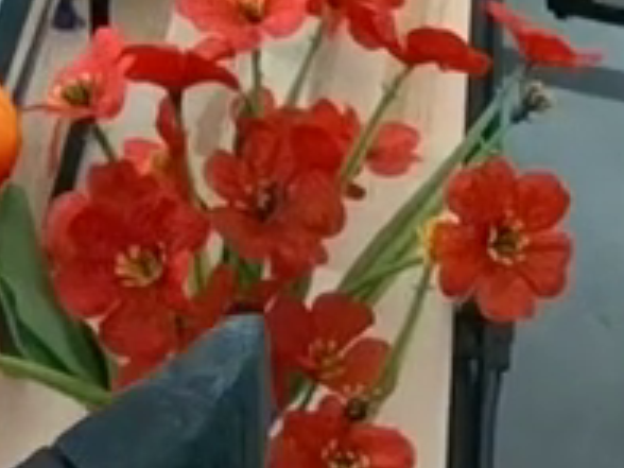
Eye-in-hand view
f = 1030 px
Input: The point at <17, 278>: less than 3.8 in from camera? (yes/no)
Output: no
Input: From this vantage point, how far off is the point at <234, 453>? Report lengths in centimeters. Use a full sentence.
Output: Measured from the camera, the point at <234, 453> is 8.6 cm away.
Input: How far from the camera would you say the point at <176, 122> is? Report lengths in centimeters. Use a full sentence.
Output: Relative to the camera, the point at <176, 122> sits at a depth of 24.4 cm.
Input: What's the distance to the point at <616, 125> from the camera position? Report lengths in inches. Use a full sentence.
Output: The distance between the lens and the point at <616, 125> is 67.0 in.
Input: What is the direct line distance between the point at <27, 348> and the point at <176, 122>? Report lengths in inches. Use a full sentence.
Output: From the point at <27, 348> to the point at <176, 122> it is 2.6 in.
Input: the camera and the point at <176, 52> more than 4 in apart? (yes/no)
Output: yes
